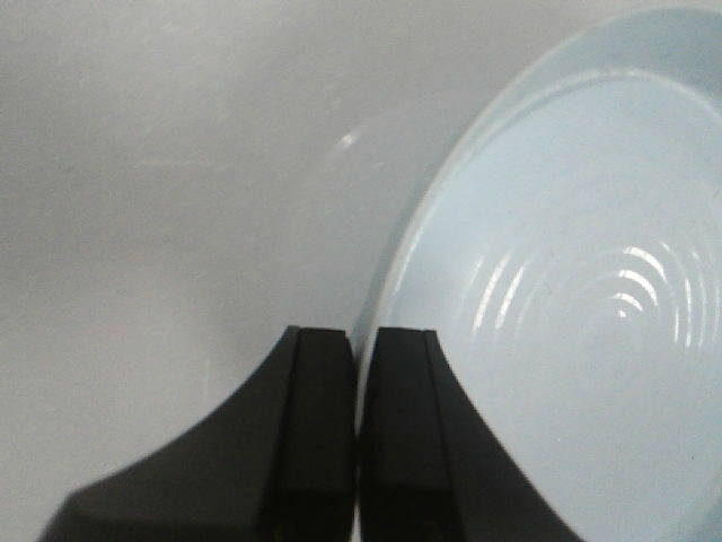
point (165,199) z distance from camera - 17.6 centimetres
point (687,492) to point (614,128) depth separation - 3.1 centimetres
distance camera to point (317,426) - 8.4 centimetres
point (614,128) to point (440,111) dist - 6.1 centimetres
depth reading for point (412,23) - 19.0 centimetres
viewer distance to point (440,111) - 19.6 centimetres
